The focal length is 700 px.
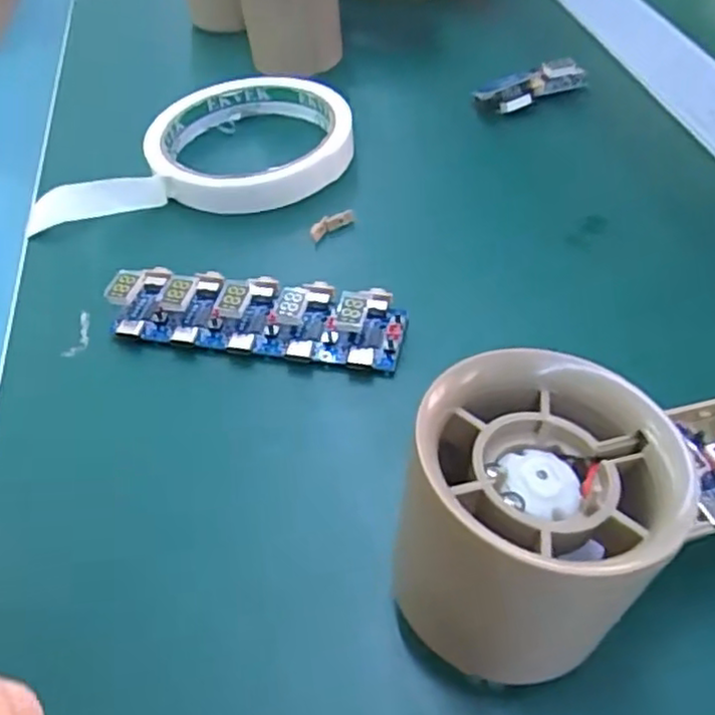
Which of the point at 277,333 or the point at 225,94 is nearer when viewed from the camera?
the point at 277,333

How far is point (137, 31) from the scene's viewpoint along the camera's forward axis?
100.5 cm

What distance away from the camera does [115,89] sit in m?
1.128

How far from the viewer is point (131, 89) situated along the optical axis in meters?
1.122

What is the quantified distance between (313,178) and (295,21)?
134 millimetres

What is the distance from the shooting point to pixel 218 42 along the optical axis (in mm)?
436

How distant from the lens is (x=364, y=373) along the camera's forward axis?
0.240 metres

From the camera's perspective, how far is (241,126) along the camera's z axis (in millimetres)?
358

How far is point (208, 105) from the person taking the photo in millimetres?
348

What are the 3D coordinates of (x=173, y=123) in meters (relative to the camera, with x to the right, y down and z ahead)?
(-0.088, -0.111, 0.333)

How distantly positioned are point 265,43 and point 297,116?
9.1 cm

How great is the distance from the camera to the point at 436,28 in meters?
0.399

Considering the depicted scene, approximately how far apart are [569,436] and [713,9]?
6.311 feet

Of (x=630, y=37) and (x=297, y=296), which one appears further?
(x=630, y=37)

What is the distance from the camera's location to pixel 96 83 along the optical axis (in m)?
1.127

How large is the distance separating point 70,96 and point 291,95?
0.962 metres

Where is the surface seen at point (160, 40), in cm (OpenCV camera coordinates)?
(-28.5, -45.7, 101.0)

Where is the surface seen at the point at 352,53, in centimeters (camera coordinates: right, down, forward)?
(-0.3, -17.7, 40.7)

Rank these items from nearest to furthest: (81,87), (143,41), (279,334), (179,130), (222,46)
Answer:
1. (279,334)
2. (179,130)
3. (222,46)
4. (143,41)
5. (81,87)

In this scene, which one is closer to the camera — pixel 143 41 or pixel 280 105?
pixel 280 105

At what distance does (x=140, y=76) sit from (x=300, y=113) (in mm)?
864

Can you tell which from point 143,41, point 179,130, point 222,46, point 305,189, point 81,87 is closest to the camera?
point 305,189

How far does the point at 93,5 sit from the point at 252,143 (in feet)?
2.600
